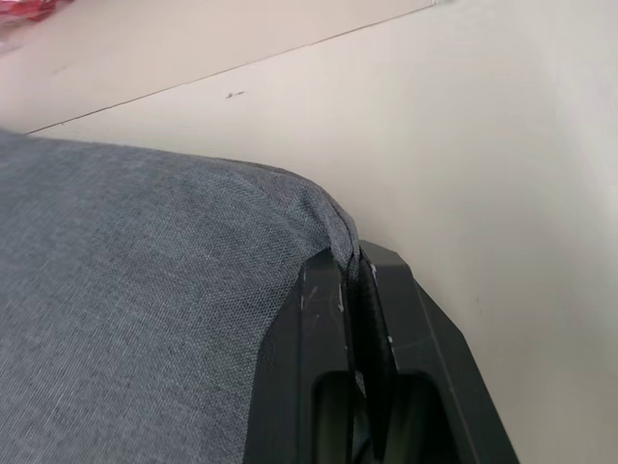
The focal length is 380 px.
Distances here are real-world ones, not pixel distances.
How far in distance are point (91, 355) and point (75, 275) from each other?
24 mm

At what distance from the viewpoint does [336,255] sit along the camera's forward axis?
82mm

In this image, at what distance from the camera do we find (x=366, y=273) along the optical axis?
77 mm

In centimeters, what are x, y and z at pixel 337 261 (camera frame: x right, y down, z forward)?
(0.6, 0.7, 8.0)

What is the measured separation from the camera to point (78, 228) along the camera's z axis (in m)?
0.12

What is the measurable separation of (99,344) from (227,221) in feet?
0.15

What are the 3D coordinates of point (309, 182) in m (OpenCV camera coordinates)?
(0.000, -0.012, 0.100)

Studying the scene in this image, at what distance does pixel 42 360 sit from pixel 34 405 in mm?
11

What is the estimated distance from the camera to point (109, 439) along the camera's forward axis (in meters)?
0.09

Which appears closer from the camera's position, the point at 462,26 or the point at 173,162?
the point at 173,162

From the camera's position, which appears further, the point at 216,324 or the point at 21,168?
the point at 21,168

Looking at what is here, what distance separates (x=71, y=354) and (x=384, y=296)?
0.282ft

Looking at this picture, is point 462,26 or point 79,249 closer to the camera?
point 79,249

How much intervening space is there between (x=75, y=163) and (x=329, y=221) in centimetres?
9.7

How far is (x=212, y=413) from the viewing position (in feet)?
0.28

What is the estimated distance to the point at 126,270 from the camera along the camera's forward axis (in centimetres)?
10.5

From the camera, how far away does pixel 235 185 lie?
0.350ft

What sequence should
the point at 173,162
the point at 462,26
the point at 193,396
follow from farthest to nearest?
the point at 462,26, the point at 173,162, the point at 193,396

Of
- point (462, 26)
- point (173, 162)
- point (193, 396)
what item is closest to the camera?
point (193, 396)

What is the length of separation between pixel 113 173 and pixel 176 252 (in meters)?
0.04

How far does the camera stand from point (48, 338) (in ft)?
0.34

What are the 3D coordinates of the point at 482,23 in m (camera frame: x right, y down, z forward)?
(0.083, -0.099, 0.182)

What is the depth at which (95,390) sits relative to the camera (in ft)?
0.31
